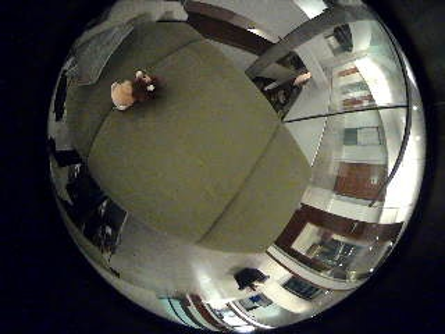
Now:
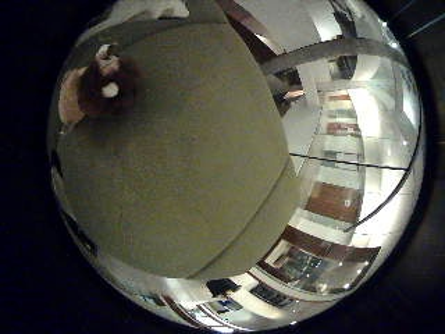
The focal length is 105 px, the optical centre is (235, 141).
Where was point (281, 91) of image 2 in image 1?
[289, 77]
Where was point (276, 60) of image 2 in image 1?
[273, 48]
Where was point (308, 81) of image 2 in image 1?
[310, 61]
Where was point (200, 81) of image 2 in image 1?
[192, 80]
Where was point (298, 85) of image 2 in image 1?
[303, 68]
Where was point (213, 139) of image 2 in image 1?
[204, 109]
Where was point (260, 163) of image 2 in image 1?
[245, 124]
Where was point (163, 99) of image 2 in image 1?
[174, 93]
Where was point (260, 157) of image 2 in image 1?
[244, 120]
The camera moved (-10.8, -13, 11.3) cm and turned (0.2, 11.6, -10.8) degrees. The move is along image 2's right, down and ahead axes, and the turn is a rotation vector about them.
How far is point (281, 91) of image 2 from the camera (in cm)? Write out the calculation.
Same point in image 1: (289, 77)
Lens distortion: too large to triangulate
Estimated depth: about 565.8 cm
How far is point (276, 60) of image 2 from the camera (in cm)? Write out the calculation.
Same point in image 1: (273, 48)
Lens distortion: too large to triangulate
Estimated depth: about 364.8 cm
